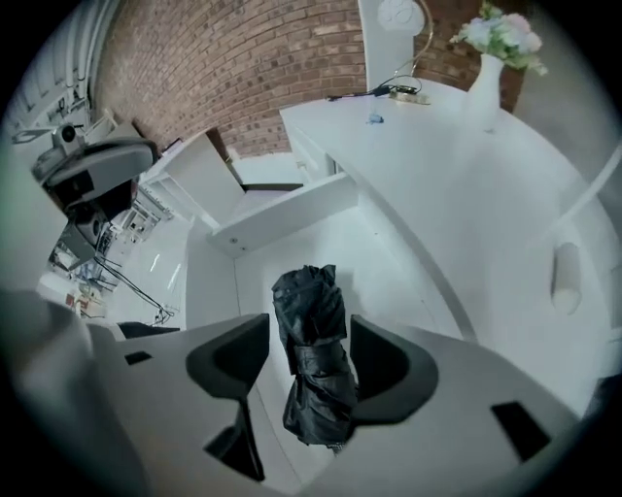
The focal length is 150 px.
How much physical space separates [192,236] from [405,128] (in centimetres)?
41.0

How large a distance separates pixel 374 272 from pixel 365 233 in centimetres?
7.4

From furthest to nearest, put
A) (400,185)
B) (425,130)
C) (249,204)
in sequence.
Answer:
(249,204) > (425,130) > (400,185)

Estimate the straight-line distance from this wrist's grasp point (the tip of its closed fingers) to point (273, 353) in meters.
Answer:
0.159

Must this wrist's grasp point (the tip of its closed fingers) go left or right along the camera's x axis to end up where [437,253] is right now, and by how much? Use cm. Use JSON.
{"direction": "right", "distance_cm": 10.3}

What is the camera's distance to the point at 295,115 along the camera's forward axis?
12.98 inches

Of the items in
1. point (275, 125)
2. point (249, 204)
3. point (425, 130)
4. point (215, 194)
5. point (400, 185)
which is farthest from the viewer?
point (249, 204)

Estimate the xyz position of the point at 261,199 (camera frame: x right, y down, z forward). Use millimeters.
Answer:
(-499, -467, 1355)

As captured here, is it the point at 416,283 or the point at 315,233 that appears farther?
the point at 315,233

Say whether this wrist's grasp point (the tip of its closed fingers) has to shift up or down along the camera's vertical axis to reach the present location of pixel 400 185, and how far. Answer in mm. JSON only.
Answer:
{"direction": "up", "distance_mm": 115}

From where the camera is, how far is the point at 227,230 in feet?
0.773

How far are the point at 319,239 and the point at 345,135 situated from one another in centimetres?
18.6

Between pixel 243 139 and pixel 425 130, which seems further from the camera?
pixel 243 139

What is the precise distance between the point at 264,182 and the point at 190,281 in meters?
1.381

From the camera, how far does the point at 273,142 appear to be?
96.4cm

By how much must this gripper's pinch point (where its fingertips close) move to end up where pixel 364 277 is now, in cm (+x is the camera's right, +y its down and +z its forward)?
(9.0, -0.5, 11.7)

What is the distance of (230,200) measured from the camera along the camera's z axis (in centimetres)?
133.3

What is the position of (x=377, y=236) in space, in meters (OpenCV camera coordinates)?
(0.116, -0.019, 0.250)

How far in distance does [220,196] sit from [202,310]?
1.395 m

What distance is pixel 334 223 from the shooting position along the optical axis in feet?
0.926

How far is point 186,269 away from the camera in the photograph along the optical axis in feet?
0.571

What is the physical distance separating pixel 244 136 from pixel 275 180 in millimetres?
465

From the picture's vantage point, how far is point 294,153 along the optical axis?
0.497 metres

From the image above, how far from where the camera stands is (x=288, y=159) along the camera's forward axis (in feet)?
3.438

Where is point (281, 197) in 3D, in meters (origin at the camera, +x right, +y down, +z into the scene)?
(-0.053, -0.083, 0.235)

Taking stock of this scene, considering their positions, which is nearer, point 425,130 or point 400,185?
point 400,185

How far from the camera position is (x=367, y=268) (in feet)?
0.751
